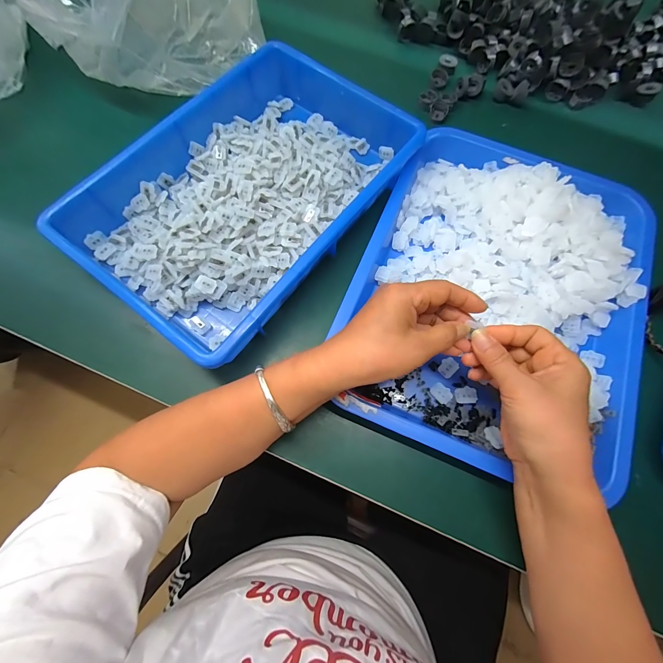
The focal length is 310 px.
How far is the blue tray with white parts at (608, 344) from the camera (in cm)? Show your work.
Opposite edges: (326, 334), (635, 437)
Actual span ≈ 36.0 cm
Span in the image = √((635 − 326)² + (437 − 334)²) = 326 px
Depth = focal length × actual span ÷ span in the image = 310 × 36.0 ÷ 326 = 34.2 cm
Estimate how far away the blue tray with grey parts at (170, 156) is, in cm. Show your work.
Opposite edges: (335, 73), (126, 304)
Actual span ≈ 36.0 cm
Span in the image = √((335 − 126)² + (304 − 73)²) = 312 px
Depth = focal length × actual span ÷ span in the image = 310 × 36.0 ÷ 312 = 35.8 cm
